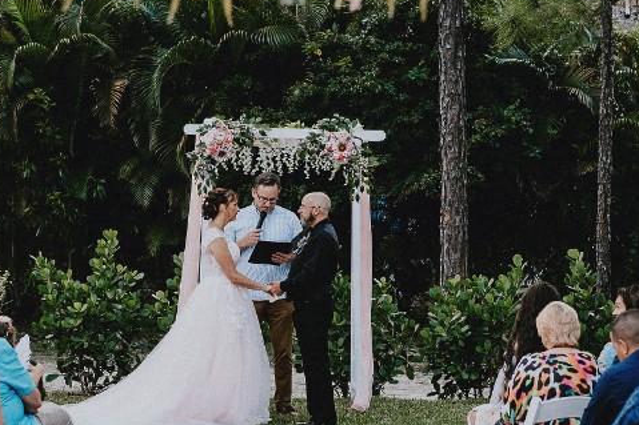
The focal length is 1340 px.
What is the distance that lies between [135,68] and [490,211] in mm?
5546

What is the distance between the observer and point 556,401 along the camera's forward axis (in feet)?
18.8

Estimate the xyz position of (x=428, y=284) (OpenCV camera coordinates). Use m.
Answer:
(1.58, 1.05, 19.47)

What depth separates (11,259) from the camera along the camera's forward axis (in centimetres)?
2010

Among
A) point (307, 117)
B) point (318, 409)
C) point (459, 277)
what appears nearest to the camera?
point (318, 409)

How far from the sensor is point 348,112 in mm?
19120

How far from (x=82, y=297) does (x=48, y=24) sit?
8294 millimetres

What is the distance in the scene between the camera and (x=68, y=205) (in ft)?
63.7

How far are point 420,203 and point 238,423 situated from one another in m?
9.47

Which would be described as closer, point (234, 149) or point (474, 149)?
point (234, 149)

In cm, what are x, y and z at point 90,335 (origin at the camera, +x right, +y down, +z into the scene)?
(-204, 109, 1186)

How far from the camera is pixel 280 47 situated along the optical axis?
19.2m

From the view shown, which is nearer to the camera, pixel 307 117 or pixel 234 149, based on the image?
pixel 234 149

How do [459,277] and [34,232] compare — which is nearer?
[459,277]

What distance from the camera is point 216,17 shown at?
19.2 metres

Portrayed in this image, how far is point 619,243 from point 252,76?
5869mm

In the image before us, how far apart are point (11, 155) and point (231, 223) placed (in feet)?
30.0

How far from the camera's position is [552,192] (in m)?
19.7

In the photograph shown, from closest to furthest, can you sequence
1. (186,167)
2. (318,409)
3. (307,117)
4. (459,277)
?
(318,409) < (459,277) < (186,167) < (307,117)

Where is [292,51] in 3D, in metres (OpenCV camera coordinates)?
(-0.39, -2.31, 19.46)

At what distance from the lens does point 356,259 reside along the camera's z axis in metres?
11.7

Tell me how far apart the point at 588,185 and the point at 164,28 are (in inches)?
260

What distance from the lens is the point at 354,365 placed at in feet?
37.8
